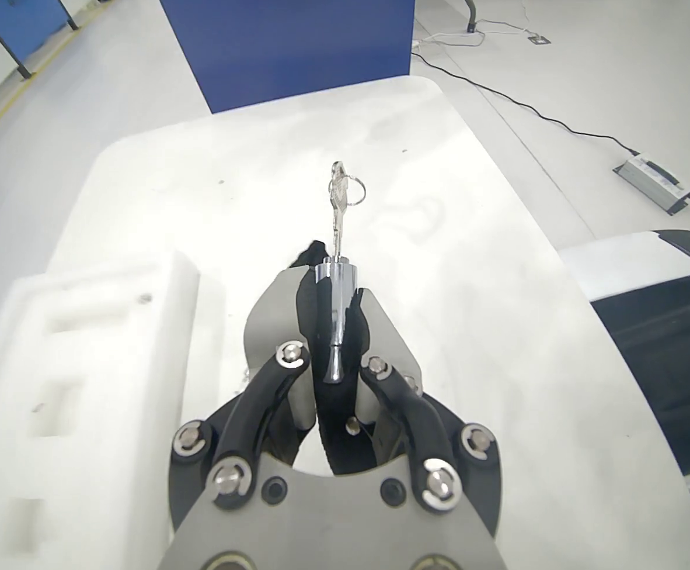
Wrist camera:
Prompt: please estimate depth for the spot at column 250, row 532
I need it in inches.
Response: 1.9in

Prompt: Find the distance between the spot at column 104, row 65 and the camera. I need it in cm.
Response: 228.3cm

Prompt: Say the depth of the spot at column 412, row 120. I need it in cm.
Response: 41.6cm

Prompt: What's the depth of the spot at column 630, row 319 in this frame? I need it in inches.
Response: 20.9in

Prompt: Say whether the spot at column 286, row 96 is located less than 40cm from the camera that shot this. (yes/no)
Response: no

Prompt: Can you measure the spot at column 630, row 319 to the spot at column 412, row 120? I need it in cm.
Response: 57.1cm

